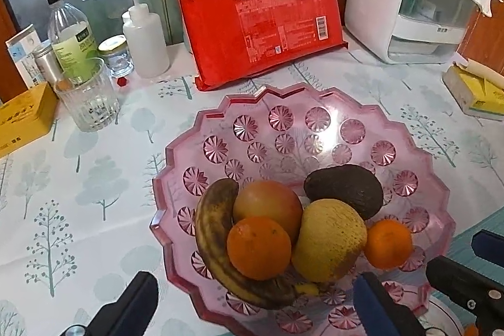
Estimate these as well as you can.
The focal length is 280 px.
(1) Which way should the dark avocado slide to get closer to the centre of the photo, right or left?
Solution: left
(2) With the origin at the orange located at (257, 245) and x increasing to the left in the image, is the dark avocado's x coordinate positive or negative?
Solution: negative
(3) If you cropped rows off the bottom of the photo one at a time, which of the orange located at (257, 245) or the dark avocado would disappear first?
Solution: the orange
(4) To reach the yellow box located at (25, 118) from the image centre, should the gripper move away from or towards the image's left edge?
Solution: towards
